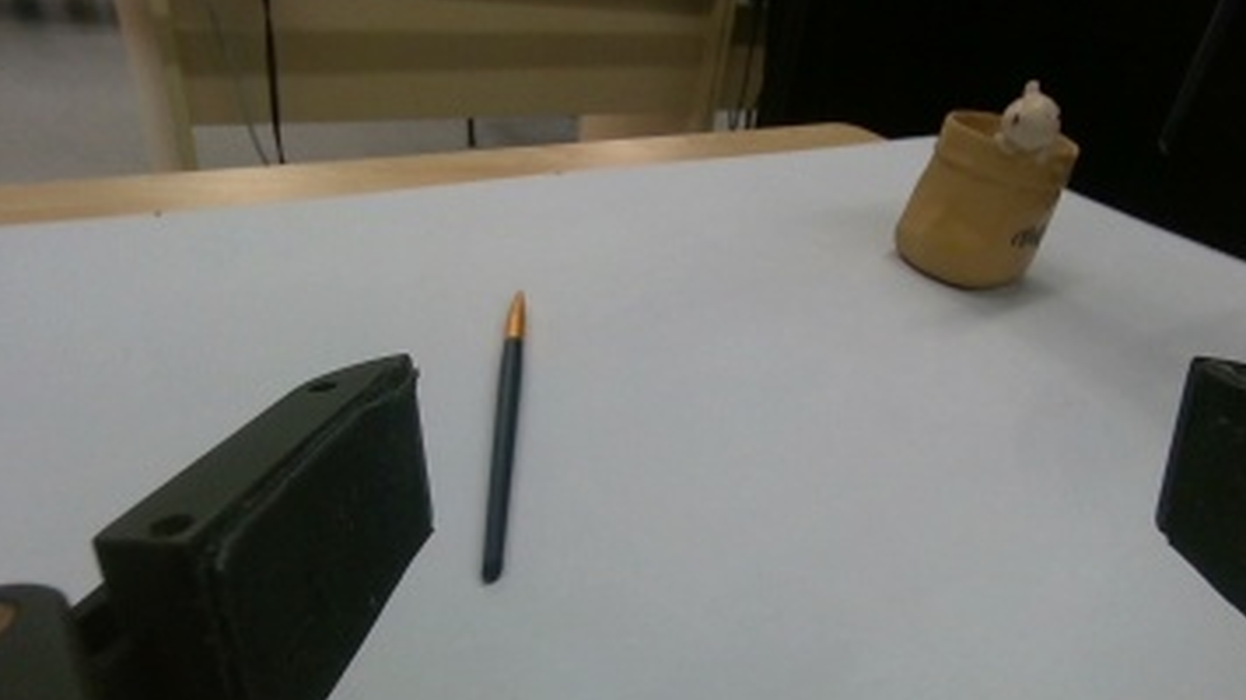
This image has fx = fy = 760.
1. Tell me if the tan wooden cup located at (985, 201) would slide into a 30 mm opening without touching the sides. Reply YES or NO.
NO.
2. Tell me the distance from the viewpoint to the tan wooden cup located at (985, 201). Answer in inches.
Roughly 15.3 in from the viewpoint.
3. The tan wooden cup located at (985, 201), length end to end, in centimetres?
It measures roughly 10.5 cm.
